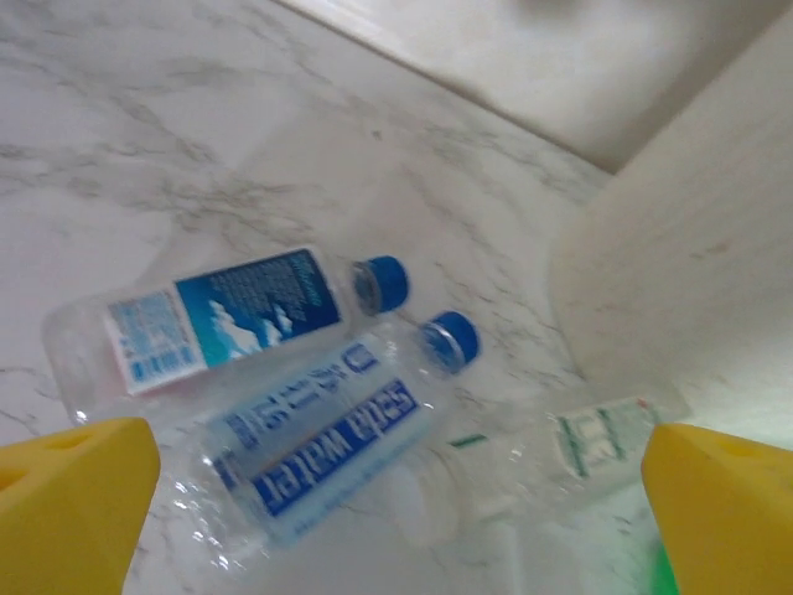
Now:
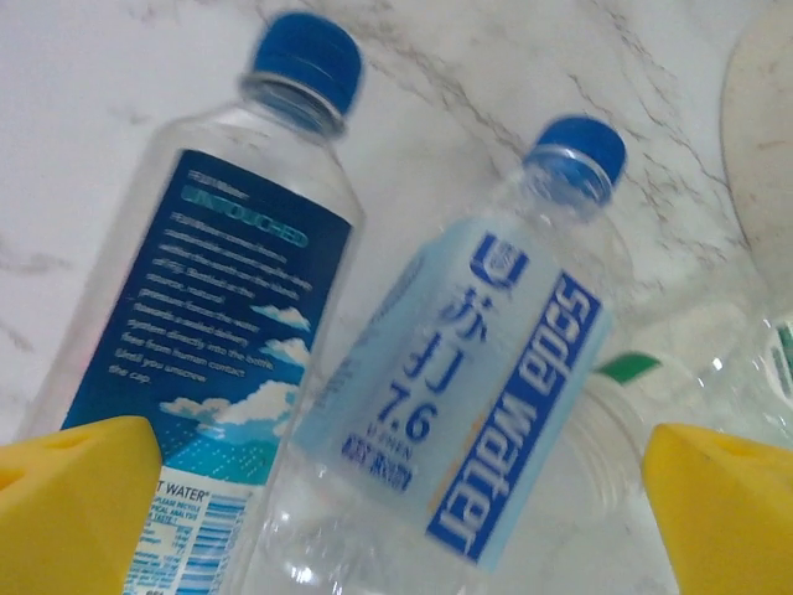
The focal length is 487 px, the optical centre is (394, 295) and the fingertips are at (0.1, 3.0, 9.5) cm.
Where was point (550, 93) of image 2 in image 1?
[424, 276]
